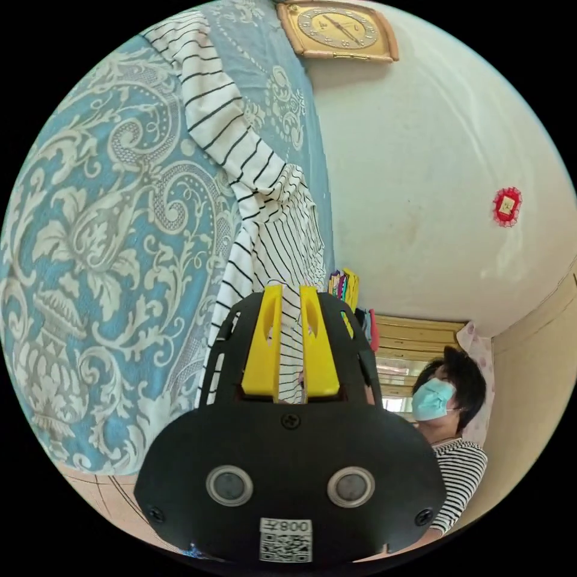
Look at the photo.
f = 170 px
How far do you reckon pixel 272,268 is from pixel 222,207? In centimetres, please.
Answer: 20.9
How far do you reckon pixel 362,280 is from pixel 436,226? In centimetres, please.
Answer: 114.3
How far do you reckon pixel 392,225 is from pixel 389,255? In centimetres, please.
Answer: 39.3
